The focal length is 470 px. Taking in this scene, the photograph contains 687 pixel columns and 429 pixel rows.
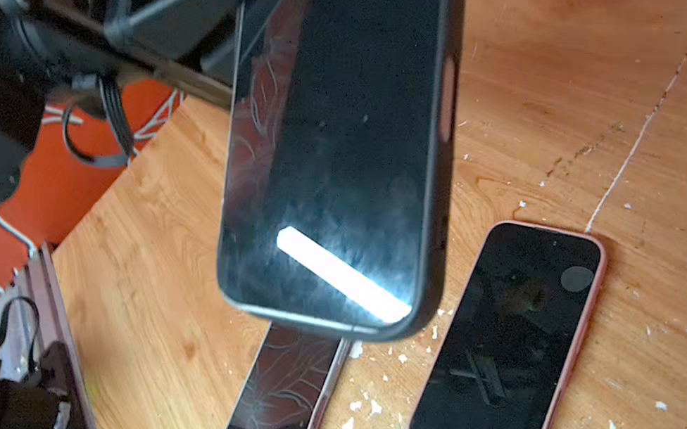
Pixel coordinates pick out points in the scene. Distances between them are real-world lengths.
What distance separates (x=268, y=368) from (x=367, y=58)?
28.6 centimetres

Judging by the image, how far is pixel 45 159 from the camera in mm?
662

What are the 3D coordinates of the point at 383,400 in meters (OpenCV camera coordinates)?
(0.026, 0.116, 0.310)

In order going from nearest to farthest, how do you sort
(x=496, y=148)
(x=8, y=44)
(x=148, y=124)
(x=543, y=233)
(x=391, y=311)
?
(x=391, y=311) → (x=8, y=44) → (x=543, y=233) → (x=496, y=148) → (x=148, y=124)

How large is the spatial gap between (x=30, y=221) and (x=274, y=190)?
69.3 centimetres

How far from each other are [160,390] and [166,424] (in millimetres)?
33

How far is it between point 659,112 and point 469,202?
131mm

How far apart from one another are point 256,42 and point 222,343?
315 millimetres

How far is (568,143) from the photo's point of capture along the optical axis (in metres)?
0.333

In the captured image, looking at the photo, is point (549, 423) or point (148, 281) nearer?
point (549, 423)

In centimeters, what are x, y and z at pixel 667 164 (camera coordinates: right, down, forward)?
(19.9, -2.9, 29.2)

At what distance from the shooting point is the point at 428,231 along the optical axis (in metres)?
0.104

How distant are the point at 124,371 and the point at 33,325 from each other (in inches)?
8.80

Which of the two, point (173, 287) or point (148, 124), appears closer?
point (173, 287)

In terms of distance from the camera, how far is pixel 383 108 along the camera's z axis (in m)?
0.116

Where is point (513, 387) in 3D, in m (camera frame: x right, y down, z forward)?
(0.095, 0.091, 0.263)

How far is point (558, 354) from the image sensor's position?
0.259 m

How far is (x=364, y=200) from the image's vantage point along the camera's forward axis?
0.378 feet

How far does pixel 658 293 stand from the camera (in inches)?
10.18

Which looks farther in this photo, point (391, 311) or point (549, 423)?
point (549, 423)

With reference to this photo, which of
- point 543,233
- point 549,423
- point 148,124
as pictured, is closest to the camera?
point 549,423

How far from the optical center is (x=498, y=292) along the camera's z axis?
0.295 metres

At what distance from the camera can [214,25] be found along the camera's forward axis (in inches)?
6.26
